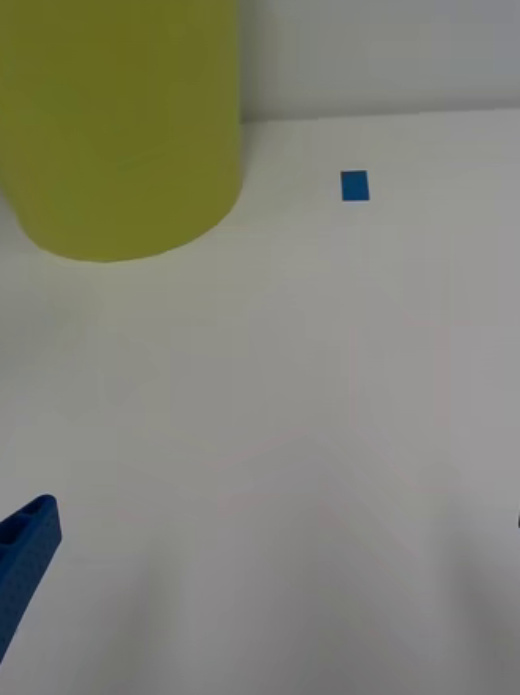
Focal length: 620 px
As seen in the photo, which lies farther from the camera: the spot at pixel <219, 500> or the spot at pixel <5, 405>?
My answer is the spot at pixel <5, 405>.
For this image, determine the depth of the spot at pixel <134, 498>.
Roughly 27.8 centimeters.
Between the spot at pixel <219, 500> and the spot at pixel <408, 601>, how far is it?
roughly 8.9 centimeters
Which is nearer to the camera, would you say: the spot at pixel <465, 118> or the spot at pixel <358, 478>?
The spot at pixel <358, 478>, I think.
